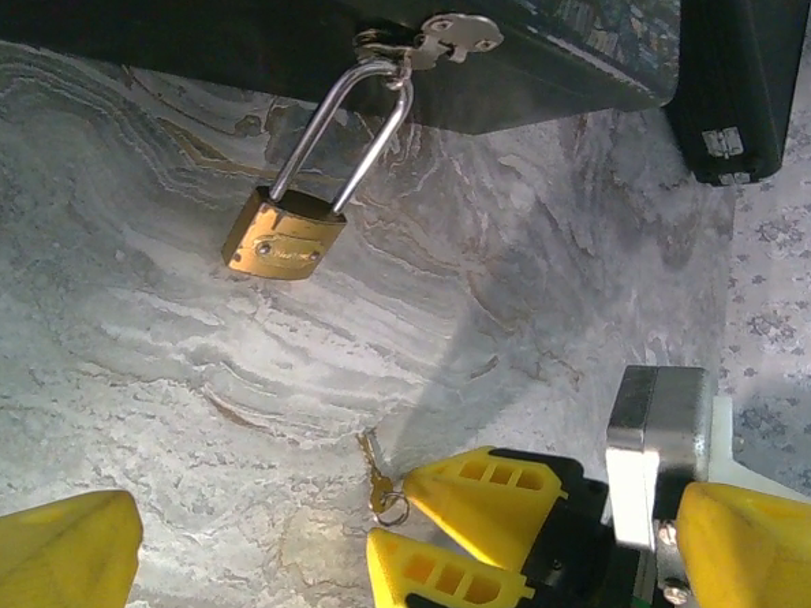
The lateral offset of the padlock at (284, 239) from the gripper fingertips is 3.5 centimeters left.
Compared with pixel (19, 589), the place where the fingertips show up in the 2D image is higher.
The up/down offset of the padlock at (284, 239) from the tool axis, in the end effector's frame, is 2.5 centimeters up.
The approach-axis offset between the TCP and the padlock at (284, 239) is 8.0 centimeters.
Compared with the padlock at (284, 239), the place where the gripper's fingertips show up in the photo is lower.
